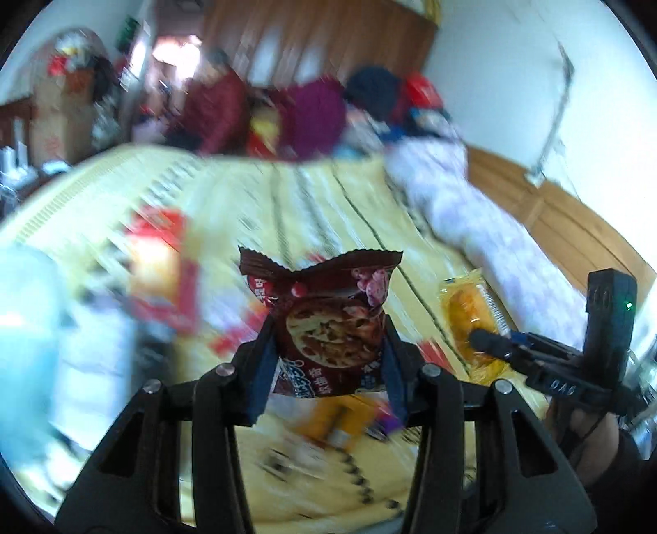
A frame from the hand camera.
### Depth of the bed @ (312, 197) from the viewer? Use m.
Approximately 1.009 m.

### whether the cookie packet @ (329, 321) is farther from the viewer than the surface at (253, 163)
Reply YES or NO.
NO

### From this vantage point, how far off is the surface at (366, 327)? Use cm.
The surface at (366, 327) sits about 9.9 cm away.

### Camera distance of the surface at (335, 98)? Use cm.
150.0 cm or so.

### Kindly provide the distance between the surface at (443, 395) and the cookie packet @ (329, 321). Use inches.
I'd say 2.0 in.

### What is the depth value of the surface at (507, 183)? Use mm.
About 1052 mm.

